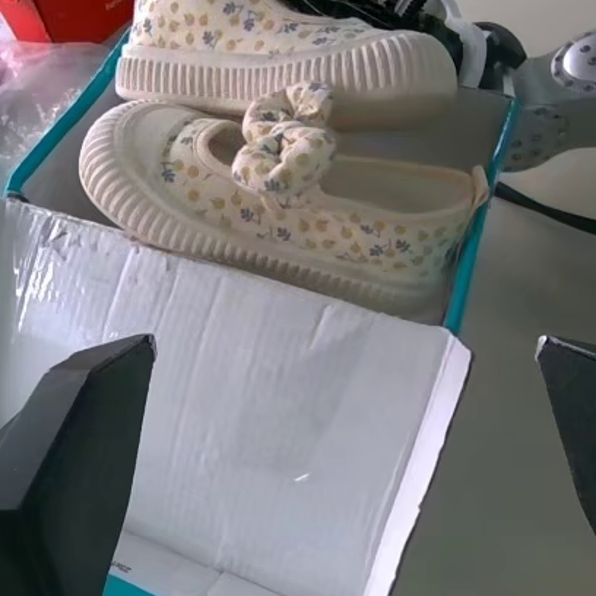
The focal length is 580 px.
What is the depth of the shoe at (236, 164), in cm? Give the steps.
True size ≈ 14.9 cm
Edges: (95, 124), (465, 230)
Apparent size = √((465 − 95)² + (230 − 124)²) = 385 px
Distance from the camera = focal length × true size / apparent size = 580 × 14.9 / 385 = 22.4 cm
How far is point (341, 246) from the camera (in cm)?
21.4
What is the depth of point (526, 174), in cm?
37.6
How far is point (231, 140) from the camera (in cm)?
22.5
